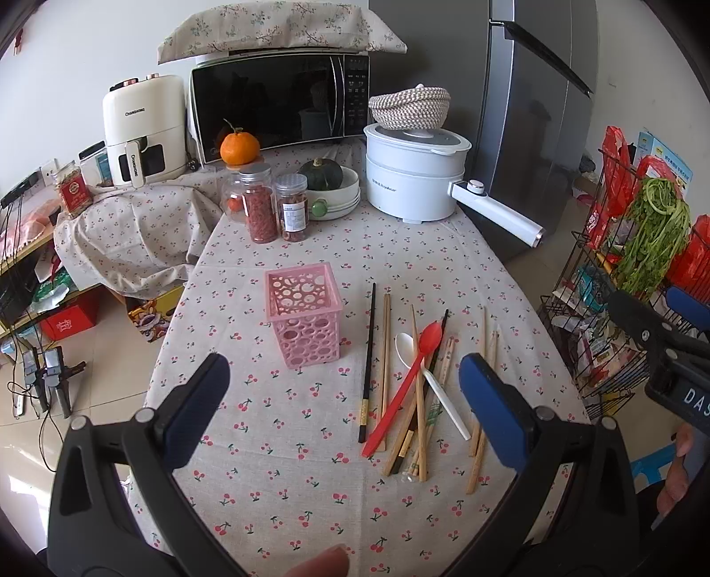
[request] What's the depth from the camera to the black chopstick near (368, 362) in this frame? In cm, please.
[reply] roughly 32.5 centimetres
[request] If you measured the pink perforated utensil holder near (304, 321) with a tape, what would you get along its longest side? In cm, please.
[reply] roughly 11.9 centimetres
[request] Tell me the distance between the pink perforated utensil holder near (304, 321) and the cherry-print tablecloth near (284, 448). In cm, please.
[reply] roughly 14.2 centimetres
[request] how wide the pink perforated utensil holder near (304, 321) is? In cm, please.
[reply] roughly 7.0 centimetres
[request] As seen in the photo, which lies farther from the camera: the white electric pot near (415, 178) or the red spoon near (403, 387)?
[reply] the white electric pot
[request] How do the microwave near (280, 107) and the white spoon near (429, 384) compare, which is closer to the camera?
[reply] the white spoon
